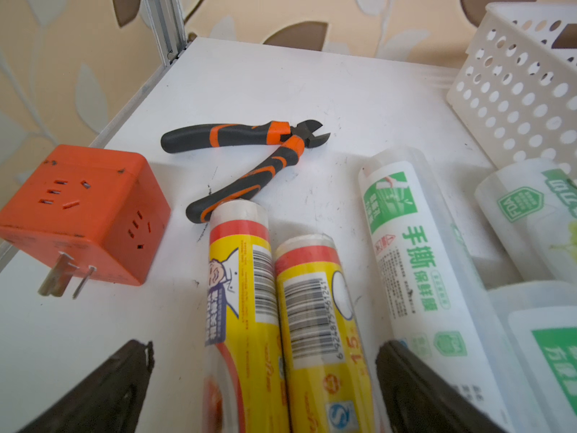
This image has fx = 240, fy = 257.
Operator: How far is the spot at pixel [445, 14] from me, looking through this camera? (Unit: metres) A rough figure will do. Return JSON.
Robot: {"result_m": 0.33}
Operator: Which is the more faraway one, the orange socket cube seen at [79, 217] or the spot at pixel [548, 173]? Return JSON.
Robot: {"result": "spot at pixel [548, 173]"}
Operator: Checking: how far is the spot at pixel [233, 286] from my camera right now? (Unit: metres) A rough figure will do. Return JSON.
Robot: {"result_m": 0.12}
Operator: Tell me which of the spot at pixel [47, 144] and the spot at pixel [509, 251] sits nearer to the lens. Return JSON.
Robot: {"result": "spot at pixel [509, 251]"}
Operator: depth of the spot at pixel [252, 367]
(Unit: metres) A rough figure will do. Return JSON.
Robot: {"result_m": 0.11}
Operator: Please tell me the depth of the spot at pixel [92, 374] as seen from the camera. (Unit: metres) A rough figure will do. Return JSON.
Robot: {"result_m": 0.07}
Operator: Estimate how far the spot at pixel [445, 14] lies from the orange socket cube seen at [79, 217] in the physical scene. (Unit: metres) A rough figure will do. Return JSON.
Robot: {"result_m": 0.45}
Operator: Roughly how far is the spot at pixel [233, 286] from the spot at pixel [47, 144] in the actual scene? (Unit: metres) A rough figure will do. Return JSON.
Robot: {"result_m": 0.26}
